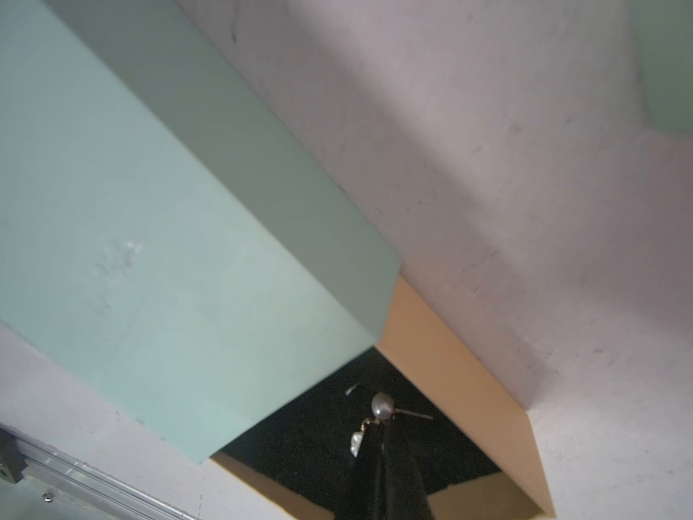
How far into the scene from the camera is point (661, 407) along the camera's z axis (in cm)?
8.8

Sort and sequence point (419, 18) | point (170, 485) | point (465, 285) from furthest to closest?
point (170, 485)
point (465, 285)
point (419, 18)

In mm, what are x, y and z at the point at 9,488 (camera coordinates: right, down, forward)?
(-310, 196, 270)

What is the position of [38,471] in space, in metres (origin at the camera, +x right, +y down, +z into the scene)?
(-0.261, 0.166, 0.248)

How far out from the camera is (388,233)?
0.278ft

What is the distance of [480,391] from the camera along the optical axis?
87mm

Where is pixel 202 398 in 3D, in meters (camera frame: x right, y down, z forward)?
(-0.040, 0.036, 0.080)

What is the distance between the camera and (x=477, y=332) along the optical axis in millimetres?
92

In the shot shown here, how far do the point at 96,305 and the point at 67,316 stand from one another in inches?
0.51

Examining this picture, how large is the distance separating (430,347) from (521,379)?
0.042 m

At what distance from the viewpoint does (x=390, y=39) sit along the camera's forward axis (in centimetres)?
6.5

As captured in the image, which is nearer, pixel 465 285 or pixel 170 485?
pixel 465 285

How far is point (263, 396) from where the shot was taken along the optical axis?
74 mm

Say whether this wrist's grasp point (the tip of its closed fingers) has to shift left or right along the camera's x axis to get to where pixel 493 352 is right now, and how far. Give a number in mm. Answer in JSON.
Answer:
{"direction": "right", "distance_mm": 41}

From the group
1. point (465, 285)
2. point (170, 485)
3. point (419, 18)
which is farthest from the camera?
point (170, 485)

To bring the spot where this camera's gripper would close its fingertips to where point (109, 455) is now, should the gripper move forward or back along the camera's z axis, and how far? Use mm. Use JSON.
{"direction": "forward", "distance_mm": 108}

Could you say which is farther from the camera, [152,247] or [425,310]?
[425,310]

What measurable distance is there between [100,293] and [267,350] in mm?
44

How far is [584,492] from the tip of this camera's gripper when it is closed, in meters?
0.095

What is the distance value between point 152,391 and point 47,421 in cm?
20.1

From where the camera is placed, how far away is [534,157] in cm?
6.8

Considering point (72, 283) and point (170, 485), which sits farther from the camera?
point (170, 485)

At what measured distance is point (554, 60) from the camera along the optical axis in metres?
0.060

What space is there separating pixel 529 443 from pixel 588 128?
8.6 centimetres

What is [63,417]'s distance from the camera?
0.631 feet

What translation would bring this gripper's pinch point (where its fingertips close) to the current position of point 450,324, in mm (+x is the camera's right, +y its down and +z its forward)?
(27, -33, 0)

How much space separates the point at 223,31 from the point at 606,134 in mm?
92
